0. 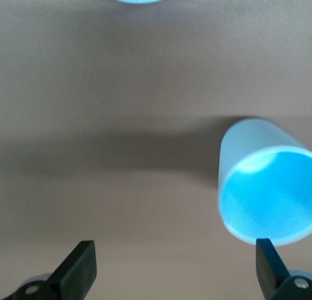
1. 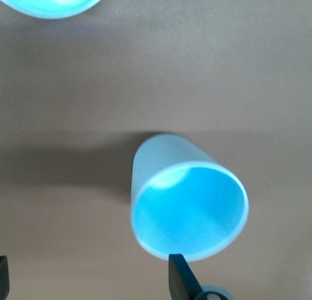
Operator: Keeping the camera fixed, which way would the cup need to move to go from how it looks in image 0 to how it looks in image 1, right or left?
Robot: Left.
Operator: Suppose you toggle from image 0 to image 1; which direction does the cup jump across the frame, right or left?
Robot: Left.
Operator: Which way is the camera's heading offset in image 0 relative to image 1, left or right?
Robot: Left.
